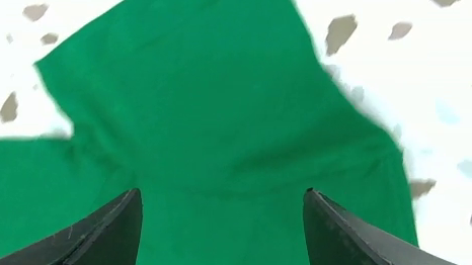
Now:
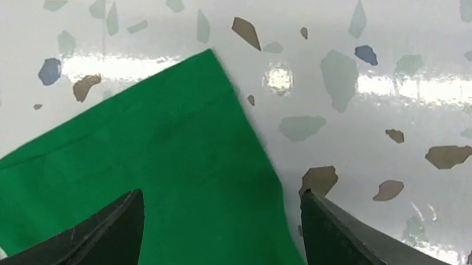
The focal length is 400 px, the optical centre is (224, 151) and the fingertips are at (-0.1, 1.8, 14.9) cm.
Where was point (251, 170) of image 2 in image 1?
[284, 26]
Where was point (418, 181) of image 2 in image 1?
[424, 20]
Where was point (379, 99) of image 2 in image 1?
out of view
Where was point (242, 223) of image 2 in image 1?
[277, 71]
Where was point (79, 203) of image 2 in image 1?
[137, 68]
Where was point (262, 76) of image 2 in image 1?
out of view
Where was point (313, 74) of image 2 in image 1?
out of view
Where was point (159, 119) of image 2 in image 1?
out of view
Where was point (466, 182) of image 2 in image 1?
[464, 17]
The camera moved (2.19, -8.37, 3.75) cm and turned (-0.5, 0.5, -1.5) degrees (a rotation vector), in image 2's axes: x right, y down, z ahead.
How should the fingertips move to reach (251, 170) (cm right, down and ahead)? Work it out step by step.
In image 1: (284, 26)
Lens distortion: small
Corrected for the turn = (284, 26) rotated by (0.5, -0.5, 1.5) degrees = (284, 24)
Shift in y = 24 − 170 = -146 px
Pixels from centre = 24 − 151 = -127 px
Depth = (focal length × move down − pixels from centre × move ahead) / shift = (400 × (-8.37) − (-127) × 3.75) / (-146) = (-3348 − (-476.25)) / (-146) = -2871.75 / (-146) = 19.7 cm
Right of the camera = (x − centre x) × depth / focal length = (251 − 224) × 19.7 / 400 = 1.3 cm
Down from the camera = (y − centre y) × depth / focal length = (170 − 151) × 19.7 / 400 = 0.9 cm
From the fingertips = (right, down, depth) − fingertips = (1.3, 0.9, 19.7) − (-0.1, 1.8, 14.9) = (1.4, -0.9, 4.8) cm
If I closed now, would that point be between the fingertips? no
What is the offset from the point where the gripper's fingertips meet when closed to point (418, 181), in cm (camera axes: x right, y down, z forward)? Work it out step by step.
In image 1: (424, 20)
Lens distortion: small
Corrected for the turn = (424, 20) rotated by (0.5, -0.5, 1.5) degrees = (424, 22)
Shift in y = 22 − 181 = -159 px
Pixels from centre = 22 − 151 = -129 px
Depth = (focal length × move down − pixels from centre × move ahead) / shift = (400 × (-8.37) − (-129) × 3.75) / (-159) = (-3348 − (-483.75)) / (-159) = -2864.25 / (-159) = 18.0 cm
Right of the camera = (x − centre x) × depth / focal length = (418 − 224) × 18.0 / 400 = 8.7 cm
Down from the camera = (y − centre y) × depth / focal length = (181 − 151) × 18.0 / 400 = 1.4 cm
From the fingertips = (right, down, depth) − fingertips = (8.7, 1.4, 18.0) − (-0.1, 1.8, 14.9) = (8.8, -0.4, 3.1) cm
If I closed now, would that point be between the fingertips? no
